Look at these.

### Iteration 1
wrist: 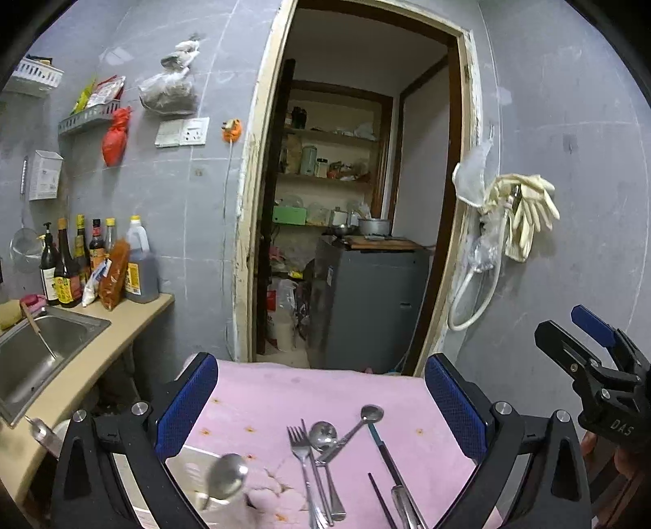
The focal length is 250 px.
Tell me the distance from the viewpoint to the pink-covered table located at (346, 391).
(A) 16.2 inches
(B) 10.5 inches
A
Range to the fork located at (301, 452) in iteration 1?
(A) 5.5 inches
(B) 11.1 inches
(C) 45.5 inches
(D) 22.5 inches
B
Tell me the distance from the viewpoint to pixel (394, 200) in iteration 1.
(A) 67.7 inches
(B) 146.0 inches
A

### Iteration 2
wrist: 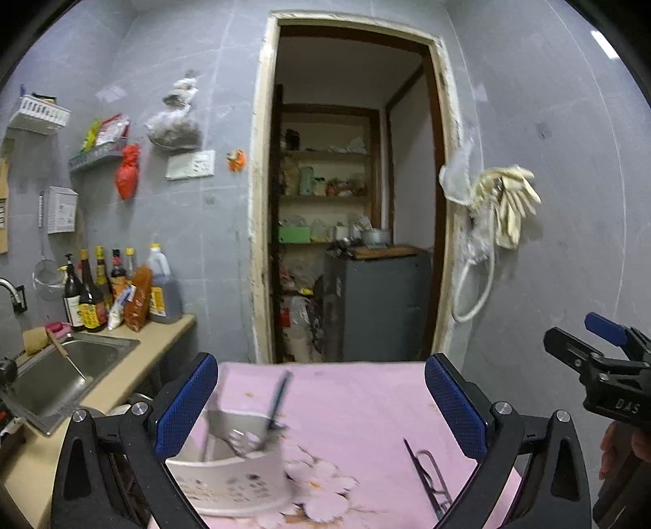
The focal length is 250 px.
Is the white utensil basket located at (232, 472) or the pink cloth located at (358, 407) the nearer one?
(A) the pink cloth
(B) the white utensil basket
B
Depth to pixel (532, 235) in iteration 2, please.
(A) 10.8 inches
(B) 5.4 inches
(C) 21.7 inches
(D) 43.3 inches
C
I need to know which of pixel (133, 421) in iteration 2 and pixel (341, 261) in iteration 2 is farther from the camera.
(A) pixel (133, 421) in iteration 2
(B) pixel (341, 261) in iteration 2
B
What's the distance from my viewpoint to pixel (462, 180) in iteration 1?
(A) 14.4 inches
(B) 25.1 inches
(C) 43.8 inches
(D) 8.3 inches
B
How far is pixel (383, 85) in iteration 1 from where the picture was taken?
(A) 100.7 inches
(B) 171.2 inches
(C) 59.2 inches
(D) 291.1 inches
C
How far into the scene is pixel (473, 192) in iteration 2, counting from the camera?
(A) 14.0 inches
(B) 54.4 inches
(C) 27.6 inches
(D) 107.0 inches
C
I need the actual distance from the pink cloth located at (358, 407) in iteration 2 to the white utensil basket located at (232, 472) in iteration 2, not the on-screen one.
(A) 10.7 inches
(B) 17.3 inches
A
